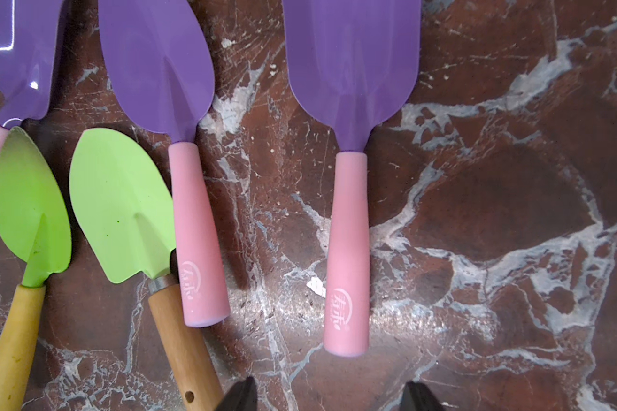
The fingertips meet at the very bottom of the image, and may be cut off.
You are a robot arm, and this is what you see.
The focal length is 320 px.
Left of the end effector or right of it, where's the wooden handle at (182, 340)? Answer: left
Measure how far the yellow handle at (0, 403) sits above or below the gripper's centerline in the wrist view. Answer: down by 134mm
The yellow handle at (0, 403): how far in front of the fingers, along the direction the hand points? Answer: about 87mm
